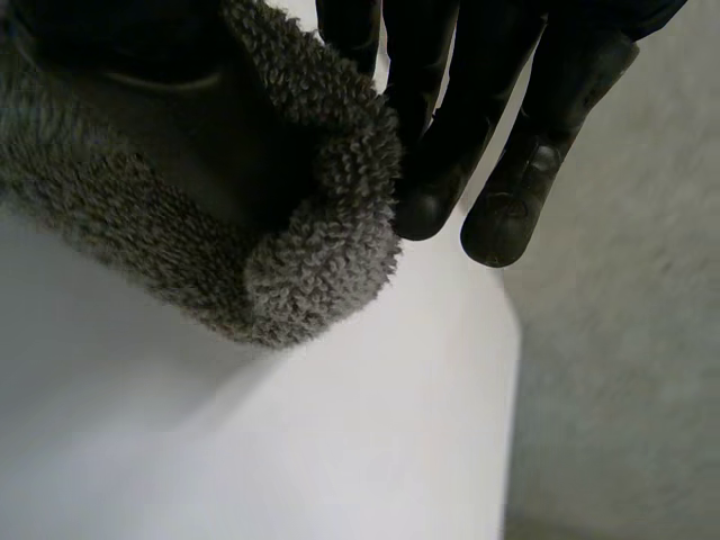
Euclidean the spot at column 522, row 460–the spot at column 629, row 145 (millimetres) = 524
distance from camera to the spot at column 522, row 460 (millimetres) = 749
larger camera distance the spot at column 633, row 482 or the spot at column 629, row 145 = spot at column 633, row 482
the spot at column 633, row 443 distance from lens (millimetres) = 666
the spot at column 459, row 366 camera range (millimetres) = 429
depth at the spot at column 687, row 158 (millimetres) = 541
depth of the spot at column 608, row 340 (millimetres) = 641
